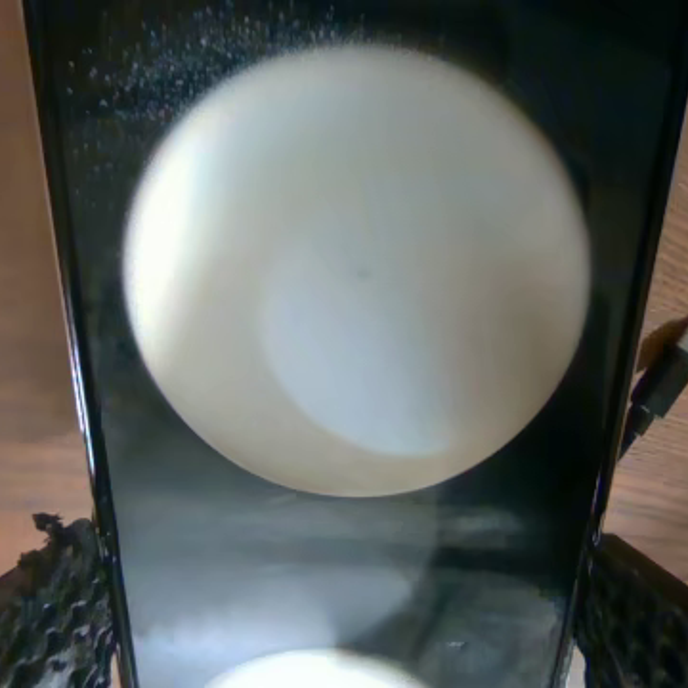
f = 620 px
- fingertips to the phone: 1.3 centimetres
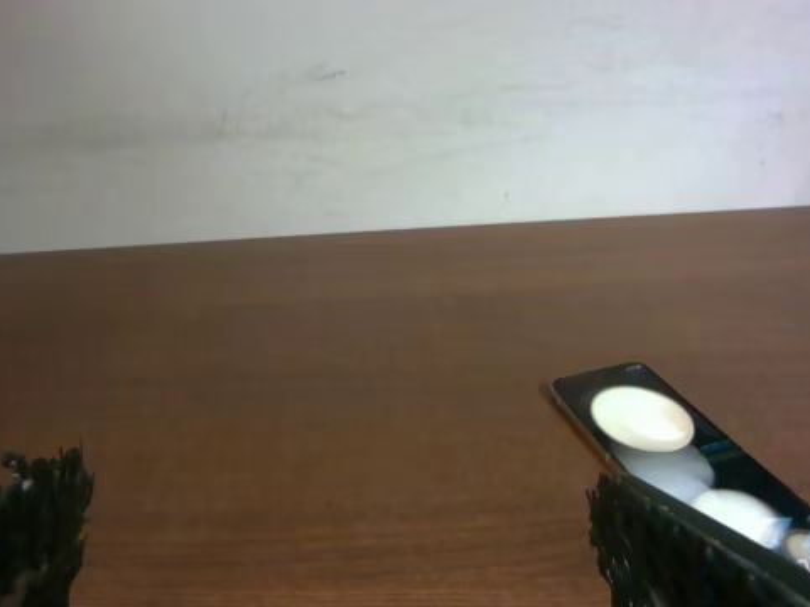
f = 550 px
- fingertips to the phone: 28.3 centimetres
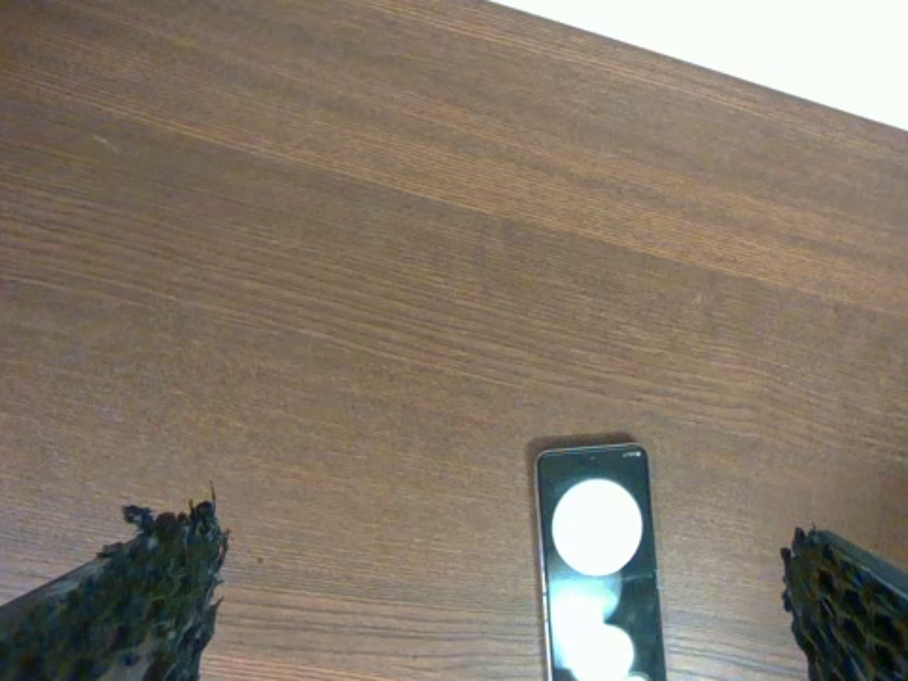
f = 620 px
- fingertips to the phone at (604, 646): 30.9 centimetres
